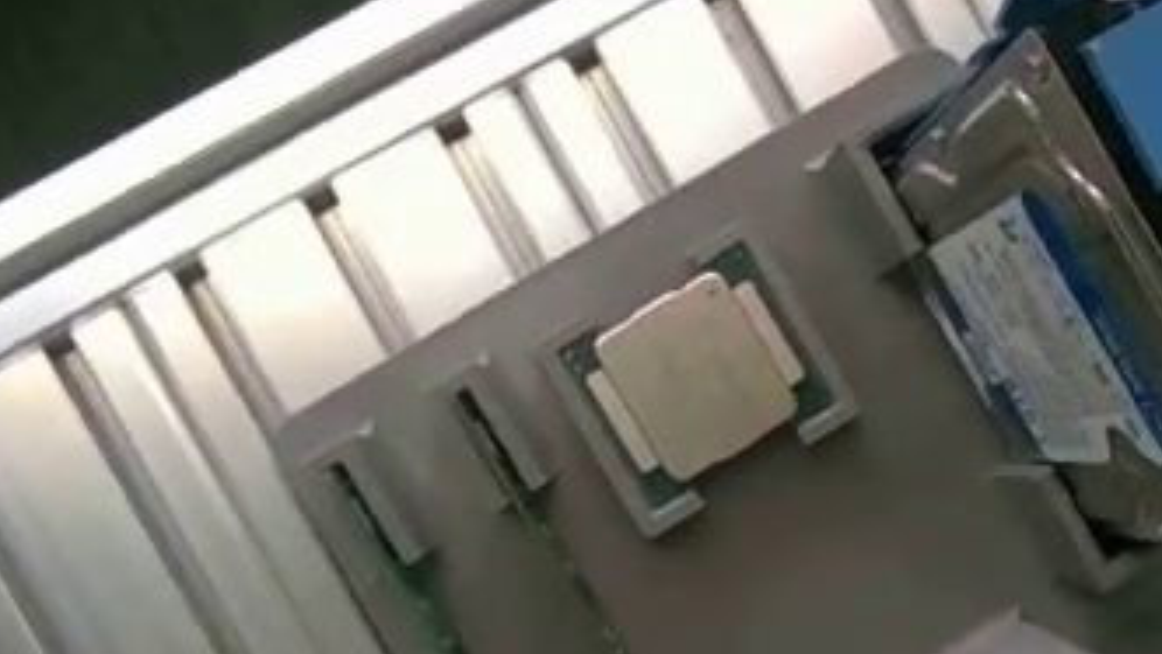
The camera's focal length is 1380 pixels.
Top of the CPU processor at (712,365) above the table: 22 mm
